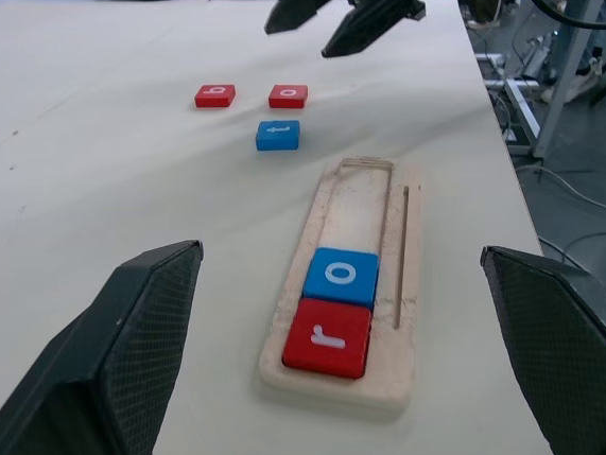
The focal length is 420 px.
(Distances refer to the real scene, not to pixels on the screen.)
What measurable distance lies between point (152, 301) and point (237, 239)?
0.145 m

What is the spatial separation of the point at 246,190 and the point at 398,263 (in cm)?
10.5

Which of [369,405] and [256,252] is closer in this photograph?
[369,405]

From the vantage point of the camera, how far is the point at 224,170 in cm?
27.1

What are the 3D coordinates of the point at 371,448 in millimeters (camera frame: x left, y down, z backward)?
(-23, 73, -135)

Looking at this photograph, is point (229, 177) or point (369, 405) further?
point (229, 177)

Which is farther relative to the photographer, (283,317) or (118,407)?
(283,317)

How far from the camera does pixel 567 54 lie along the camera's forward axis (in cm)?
133.1

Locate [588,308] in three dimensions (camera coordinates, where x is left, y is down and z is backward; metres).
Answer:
(-0.046, 0.013, -0.064)

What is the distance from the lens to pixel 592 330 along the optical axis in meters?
0.062

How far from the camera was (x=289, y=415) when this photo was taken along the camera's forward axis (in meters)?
0.145

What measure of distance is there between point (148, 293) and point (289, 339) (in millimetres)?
95

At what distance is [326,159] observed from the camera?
10.82 inches

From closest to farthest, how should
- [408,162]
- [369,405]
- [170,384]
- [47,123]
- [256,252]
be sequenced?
[170,384] < [369,405] < [256,252] < [408,162] < [47,123]

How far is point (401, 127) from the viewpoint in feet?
1.001

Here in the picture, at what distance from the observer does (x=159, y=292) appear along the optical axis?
74 mm

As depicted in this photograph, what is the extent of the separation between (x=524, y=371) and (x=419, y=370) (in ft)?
0.260

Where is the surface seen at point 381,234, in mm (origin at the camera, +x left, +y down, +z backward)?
(-39, 4, -208)

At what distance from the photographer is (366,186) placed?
0.797 ft

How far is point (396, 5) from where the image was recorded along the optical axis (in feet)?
0.926

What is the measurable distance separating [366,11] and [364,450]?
0.883 ft

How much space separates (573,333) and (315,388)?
100 millimetres

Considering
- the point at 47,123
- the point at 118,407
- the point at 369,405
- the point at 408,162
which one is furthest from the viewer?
the point at 47,123
